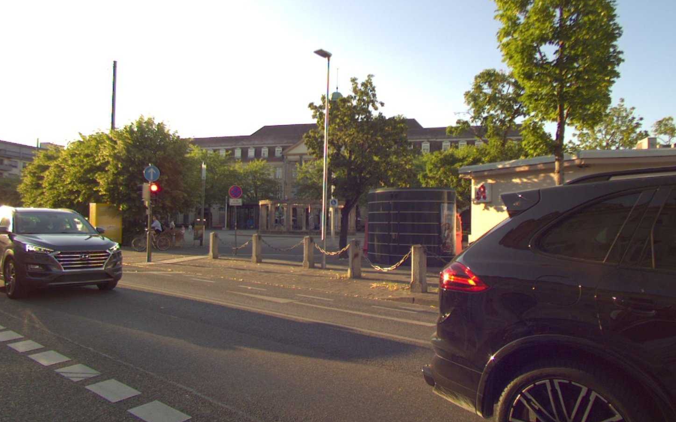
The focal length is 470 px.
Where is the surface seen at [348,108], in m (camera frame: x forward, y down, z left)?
(20.74, -4.46, -0.44)

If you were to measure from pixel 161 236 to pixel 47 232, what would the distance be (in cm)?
1536

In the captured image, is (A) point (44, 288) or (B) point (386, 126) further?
(B) point (386, 126)

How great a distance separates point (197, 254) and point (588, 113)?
18.2 metres

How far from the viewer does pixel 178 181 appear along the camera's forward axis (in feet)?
85.7

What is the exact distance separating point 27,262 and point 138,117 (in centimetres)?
2074

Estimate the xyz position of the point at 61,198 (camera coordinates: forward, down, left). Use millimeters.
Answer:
(29912, -771, 18053)

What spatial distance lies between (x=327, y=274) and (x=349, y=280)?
1.54 meters

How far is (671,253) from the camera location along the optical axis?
232cm

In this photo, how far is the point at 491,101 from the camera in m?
24.3

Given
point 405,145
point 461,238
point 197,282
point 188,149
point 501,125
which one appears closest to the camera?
point 461,238

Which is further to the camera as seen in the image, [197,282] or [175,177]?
[175,177]

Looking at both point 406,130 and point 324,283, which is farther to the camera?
point 406,130

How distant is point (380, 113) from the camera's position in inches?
734

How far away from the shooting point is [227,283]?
12.2 m

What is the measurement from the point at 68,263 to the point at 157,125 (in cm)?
1986

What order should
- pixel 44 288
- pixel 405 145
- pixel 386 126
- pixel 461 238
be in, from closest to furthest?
pixel 461 238 → pixel 44 288 → pixel 386 126 → pixel 405 145

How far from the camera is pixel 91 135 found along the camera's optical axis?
3042 centimetres

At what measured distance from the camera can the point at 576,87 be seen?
866 cm

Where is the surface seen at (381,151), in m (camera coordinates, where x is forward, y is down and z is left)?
(19.68, -2.45, -1.84)

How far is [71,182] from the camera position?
29.2 metres

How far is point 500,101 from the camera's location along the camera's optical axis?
91.3 ft

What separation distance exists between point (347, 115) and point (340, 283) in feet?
30.9
